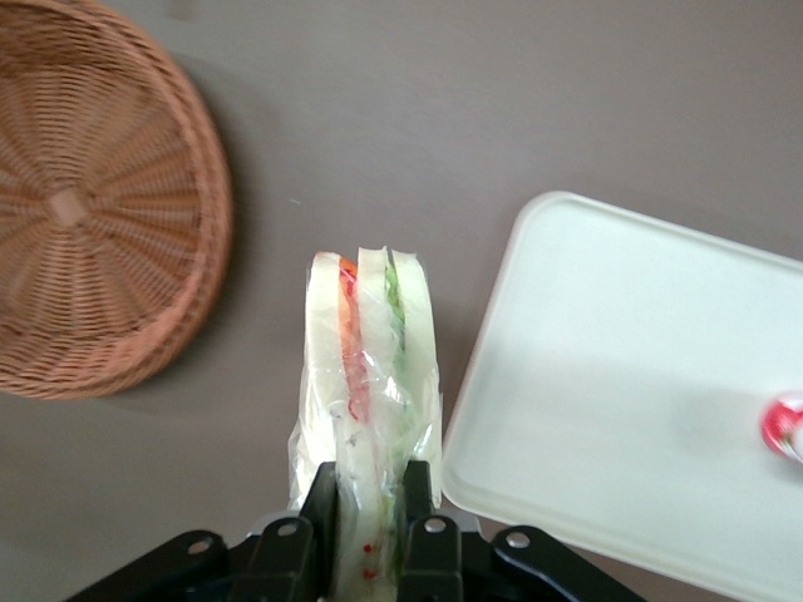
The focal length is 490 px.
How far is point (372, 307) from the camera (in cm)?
16.2
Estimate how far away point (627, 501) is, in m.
0.39
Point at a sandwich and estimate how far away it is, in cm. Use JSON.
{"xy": [368, 376], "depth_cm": 15.0}
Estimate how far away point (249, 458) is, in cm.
42.0
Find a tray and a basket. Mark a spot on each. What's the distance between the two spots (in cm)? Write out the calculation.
Tray: pixel (640, 401), depth ≈ 38.1 cm
Basket: pixel (88, 213), depth ≈ 38.7 cm
Gap across the image ≈ 46.3 cm
Depth gap = 38.7 - 38.1 = 0.6 cm
Distance = sqrt(gap across the image^2 + depth gap^2) = sqrt(46.3^2 + 0.6^2) = 46.3 cm
